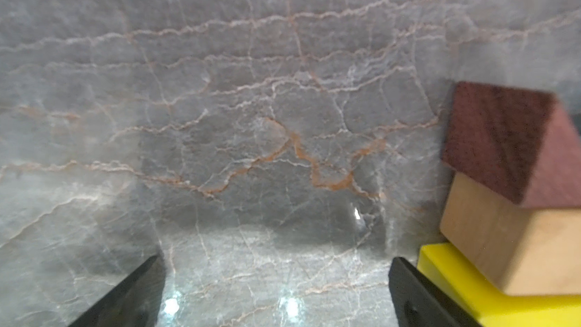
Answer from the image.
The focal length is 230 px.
the yellow cube offset from gripper (L/R) (centimetres; count left as positive) = -8.0
